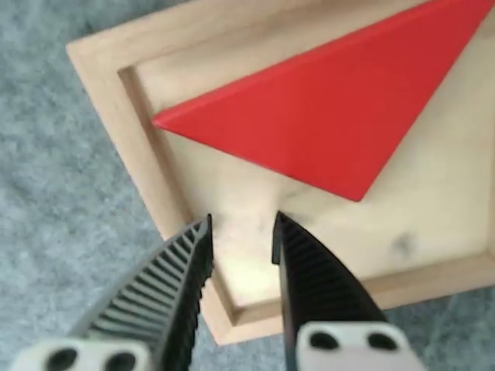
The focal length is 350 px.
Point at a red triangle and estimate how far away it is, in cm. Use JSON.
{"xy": [323, 116], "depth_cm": 10.3}
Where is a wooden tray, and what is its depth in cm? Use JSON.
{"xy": [416, 239], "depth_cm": 13.1}
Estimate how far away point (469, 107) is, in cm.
10.7
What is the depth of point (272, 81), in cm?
9.8
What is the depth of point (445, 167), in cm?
11.7
